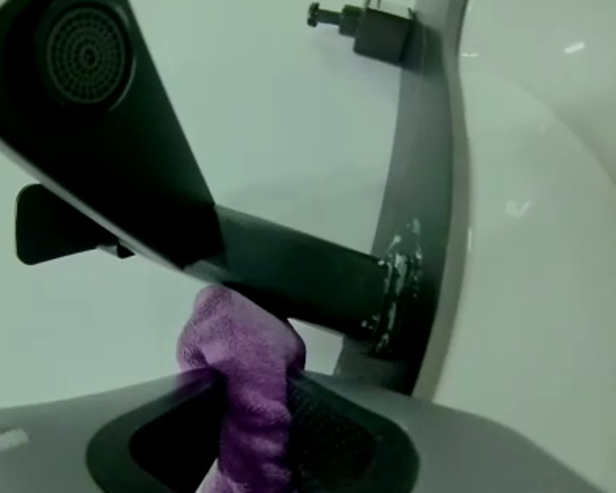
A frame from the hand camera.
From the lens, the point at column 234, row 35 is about 270 millimeters away.
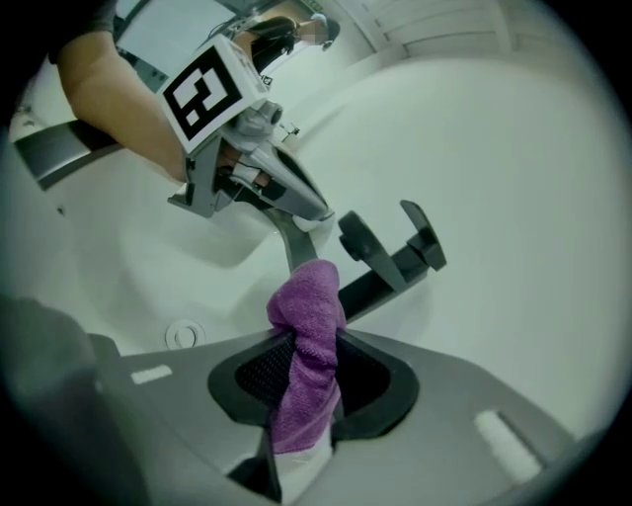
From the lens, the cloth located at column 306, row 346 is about 87 millimeters away.
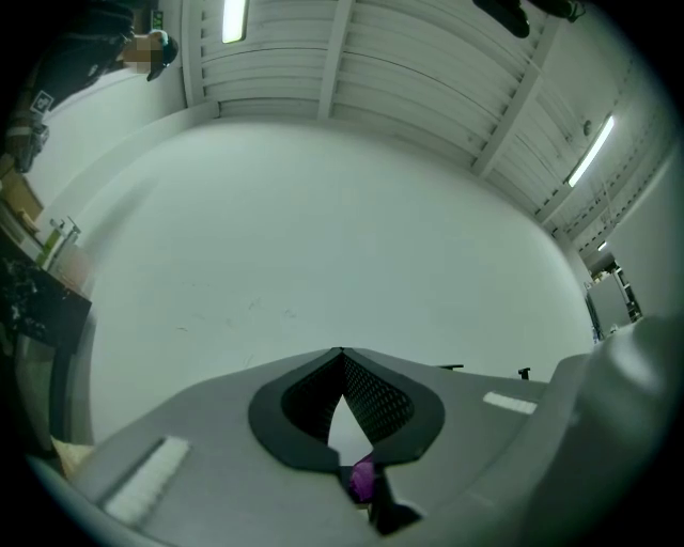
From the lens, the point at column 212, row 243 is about 322 millimeters away.
